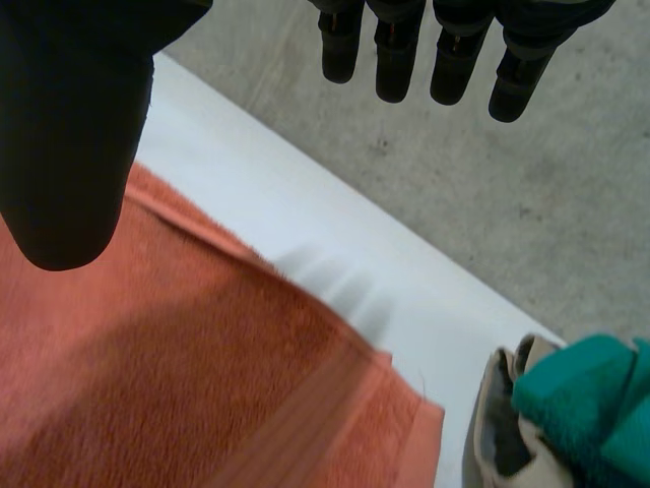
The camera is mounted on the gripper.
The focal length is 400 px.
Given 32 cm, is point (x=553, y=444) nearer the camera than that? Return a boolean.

True

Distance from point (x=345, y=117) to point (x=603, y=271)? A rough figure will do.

That's roughly 39 cm.

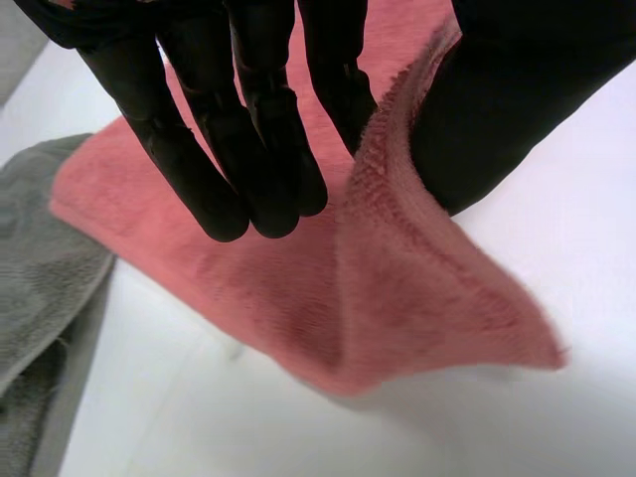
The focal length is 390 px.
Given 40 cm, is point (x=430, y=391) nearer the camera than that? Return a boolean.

True

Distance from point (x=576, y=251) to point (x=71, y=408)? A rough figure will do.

That's roughly 30 cm.

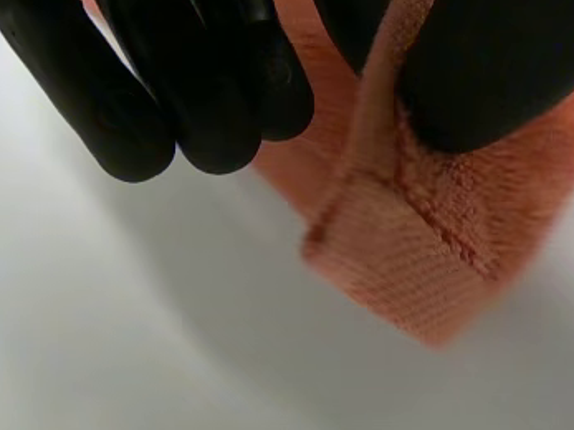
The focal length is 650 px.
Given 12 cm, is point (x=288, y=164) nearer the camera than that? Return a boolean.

False

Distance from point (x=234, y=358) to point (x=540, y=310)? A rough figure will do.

That's roughly 8 cm.

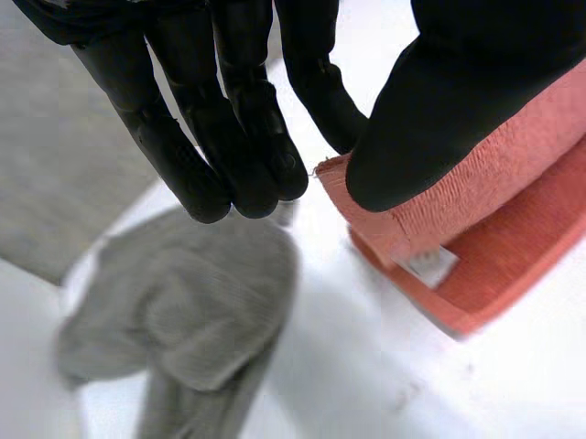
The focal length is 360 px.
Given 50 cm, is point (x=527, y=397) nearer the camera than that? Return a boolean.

True

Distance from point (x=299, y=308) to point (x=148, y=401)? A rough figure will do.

That's roughly 18 cm.

